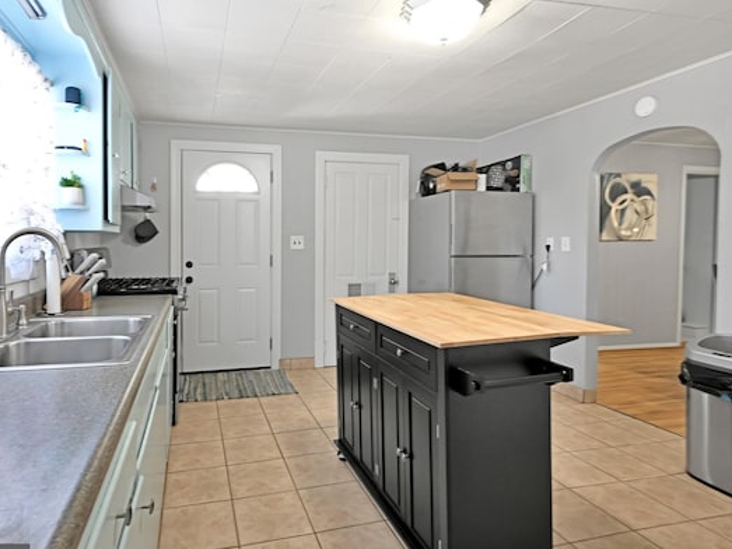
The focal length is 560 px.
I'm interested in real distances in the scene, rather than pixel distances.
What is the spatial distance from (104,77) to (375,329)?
197 cm

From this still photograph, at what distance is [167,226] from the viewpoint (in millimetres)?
5122

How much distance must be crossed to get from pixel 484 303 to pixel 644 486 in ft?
4.05

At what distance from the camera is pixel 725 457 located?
273 centimetres

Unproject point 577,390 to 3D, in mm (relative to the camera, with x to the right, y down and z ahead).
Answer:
(1689, 922, 4410)

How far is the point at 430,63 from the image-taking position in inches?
132

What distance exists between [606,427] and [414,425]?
2169mm

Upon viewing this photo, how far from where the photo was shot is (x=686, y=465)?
2991mm

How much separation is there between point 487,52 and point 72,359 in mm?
2576

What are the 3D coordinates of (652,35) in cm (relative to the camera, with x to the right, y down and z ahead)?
(149, -124, 286)

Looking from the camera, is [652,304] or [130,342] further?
[652,304]

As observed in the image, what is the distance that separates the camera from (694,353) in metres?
2.89

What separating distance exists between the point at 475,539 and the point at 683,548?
0.97 m

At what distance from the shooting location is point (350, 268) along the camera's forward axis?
5.58m

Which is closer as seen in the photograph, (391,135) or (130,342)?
(130,342)

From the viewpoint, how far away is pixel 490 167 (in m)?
5.31

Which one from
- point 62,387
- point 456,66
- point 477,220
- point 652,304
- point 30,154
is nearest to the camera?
point 62,387

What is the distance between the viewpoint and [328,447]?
3.41 metres

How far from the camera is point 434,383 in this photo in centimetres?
199

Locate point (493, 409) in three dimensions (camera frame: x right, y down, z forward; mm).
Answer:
(460, 487, 2000)

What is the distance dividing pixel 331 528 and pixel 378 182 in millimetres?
3775

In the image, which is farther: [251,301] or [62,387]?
[251,301]

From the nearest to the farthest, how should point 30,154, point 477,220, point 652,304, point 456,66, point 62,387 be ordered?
point 62,387
point 30,154
point 456,66
point 477,220
point 652,304
